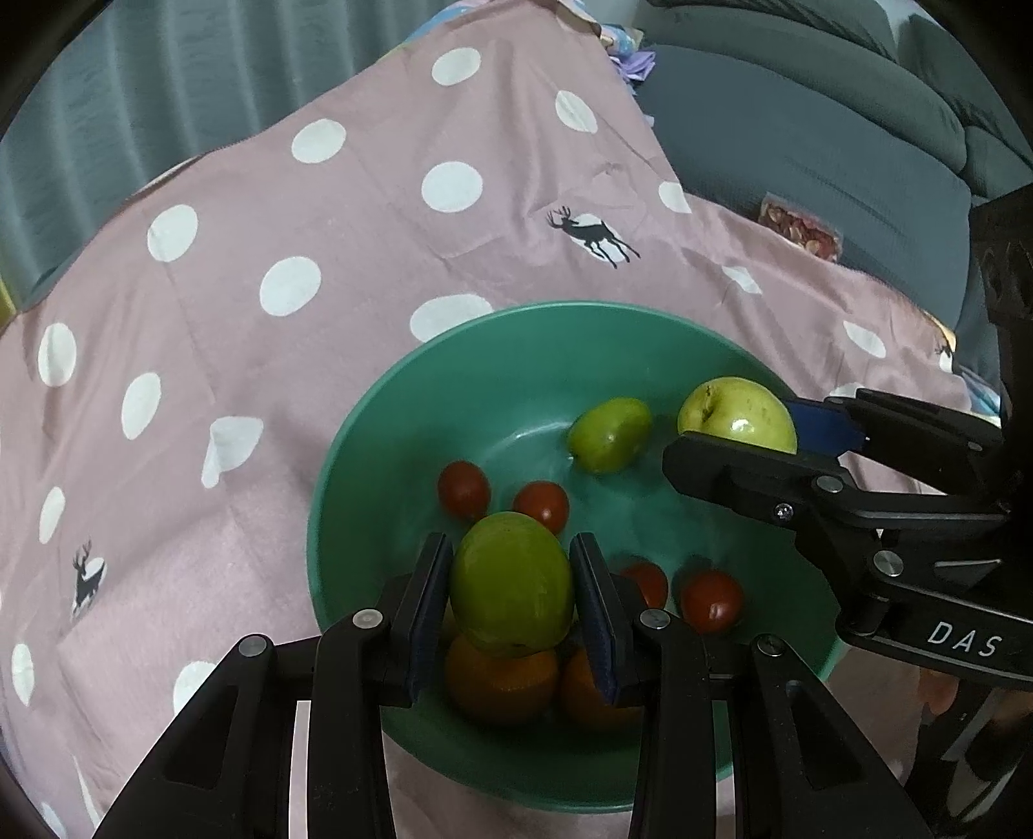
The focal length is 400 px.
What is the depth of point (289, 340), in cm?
30.5
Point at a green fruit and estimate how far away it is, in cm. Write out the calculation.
Pixel: (609, 433)
Edges: (574, 458), (651, 413)
Span in the image = sqrt((651 - 574)^2 + (458 - 413)^2) = 89 px
Actual span ≈ 4.8 cm
Distance from the camera = focal length * actual span / span in the image = 400 * 4.8 / 89 = 21.6 cm
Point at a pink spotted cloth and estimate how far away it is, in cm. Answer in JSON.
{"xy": [272, 213], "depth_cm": 32.2}
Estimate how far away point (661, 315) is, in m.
0.177
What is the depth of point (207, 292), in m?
0.300
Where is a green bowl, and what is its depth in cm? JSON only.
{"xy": [517, 349], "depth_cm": 19.4}
